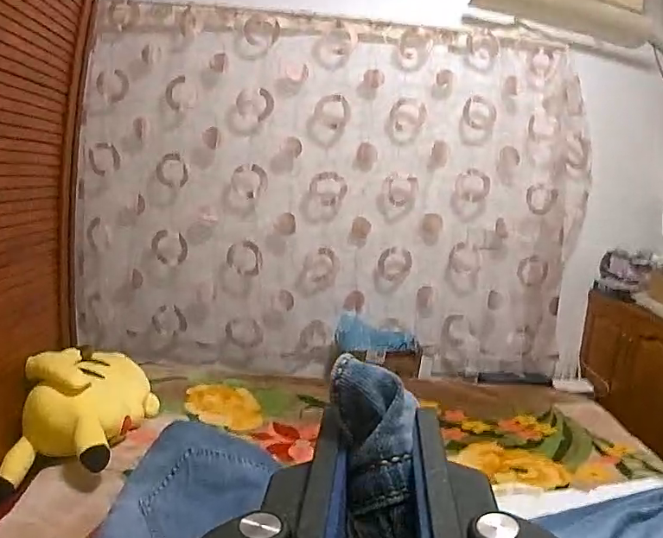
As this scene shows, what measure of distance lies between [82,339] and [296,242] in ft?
3.390

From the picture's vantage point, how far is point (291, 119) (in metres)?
2.146

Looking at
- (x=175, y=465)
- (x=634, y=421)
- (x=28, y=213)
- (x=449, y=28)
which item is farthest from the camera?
(x=449, y=28)

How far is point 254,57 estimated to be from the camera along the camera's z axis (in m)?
2.103

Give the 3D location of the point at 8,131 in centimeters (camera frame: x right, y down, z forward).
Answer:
(-64.1, -27.7, 89.8)

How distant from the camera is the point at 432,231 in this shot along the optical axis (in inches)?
88.45

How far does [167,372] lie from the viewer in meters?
1.445

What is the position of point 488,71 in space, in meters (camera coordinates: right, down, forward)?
(0.673, -0.880, 2.178)

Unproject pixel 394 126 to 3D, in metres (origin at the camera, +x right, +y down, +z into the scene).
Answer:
(0.256, -0.599, 2.186)

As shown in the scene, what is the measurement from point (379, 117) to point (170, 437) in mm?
1905

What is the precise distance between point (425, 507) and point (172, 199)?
2.179 m

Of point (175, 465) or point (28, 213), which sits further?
point (28, 213)

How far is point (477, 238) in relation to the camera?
2.259 meters

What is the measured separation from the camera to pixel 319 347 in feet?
7.367

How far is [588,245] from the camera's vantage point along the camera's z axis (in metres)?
2.315

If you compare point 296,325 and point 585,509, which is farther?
point 296,325

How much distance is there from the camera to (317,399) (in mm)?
1434

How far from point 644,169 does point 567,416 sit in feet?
4.992

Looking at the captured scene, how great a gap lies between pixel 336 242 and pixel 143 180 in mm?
846

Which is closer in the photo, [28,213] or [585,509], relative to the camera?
[585,509]

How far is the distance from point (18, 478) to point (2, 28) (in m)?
0.846

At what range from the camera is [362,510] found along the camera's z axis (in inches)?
3.92

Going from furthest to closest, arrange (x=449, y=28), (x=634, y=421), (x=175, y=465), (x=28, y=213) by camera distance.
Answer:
(x=449, y=28)
(x=634, y=421)
(x=28, y=213)
(x=175, y=465)
